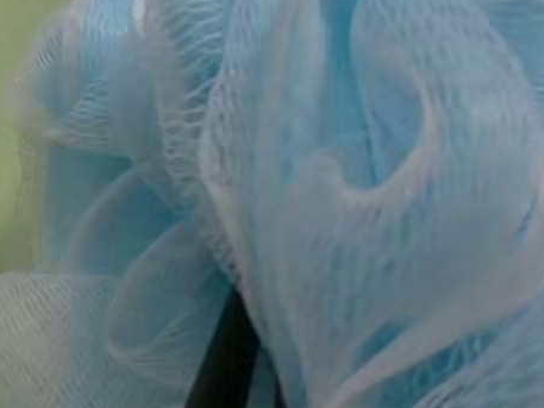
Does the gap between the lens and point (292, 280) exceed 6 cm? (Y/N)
Y
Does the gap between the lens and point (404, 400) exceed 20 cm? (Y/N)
N
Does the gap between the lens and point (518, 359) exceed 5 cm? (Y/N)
Y
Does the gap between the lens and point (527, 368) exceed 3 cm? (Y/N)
Y
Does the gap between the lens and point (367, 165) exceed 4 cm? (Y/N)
Y
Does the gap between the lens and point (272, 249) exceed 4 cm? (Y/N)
Y
